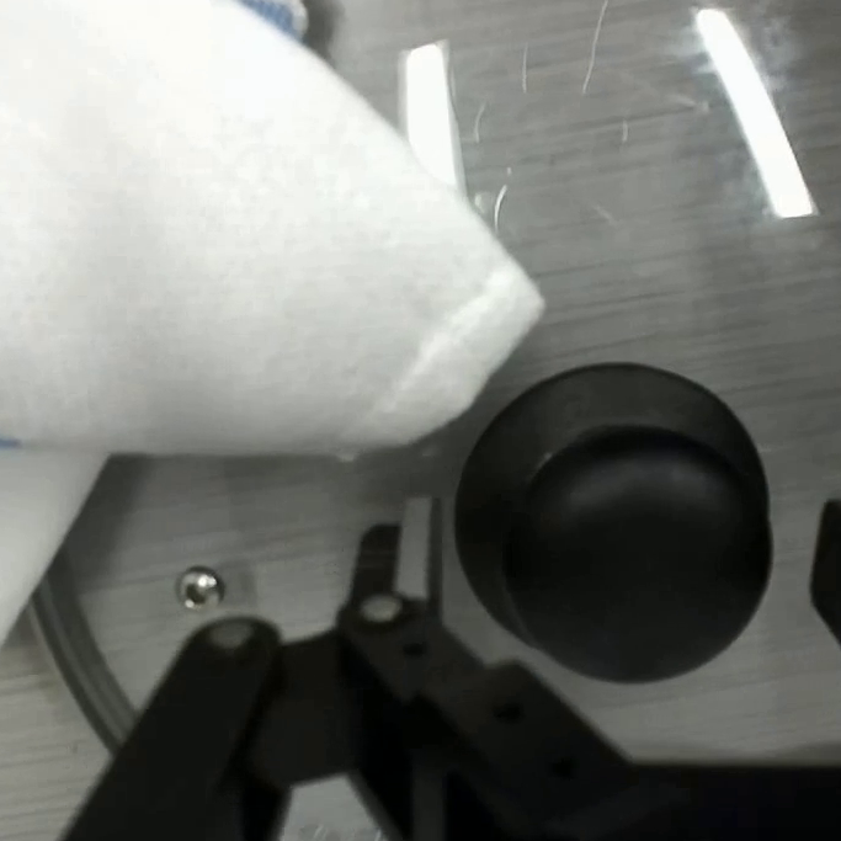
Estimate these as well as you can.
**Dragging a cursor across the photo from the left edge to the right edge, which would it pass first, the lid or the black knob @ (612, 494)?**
The black knob

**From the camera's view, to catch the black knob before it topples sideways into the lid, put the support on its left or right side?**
Right

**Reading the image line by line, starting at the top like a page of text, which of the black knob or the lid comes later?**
The black knob

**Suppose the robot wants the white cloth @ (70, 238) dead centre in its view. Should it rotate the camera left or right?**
Left

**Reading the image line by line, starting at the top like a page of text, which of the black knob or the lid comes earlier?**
The lid

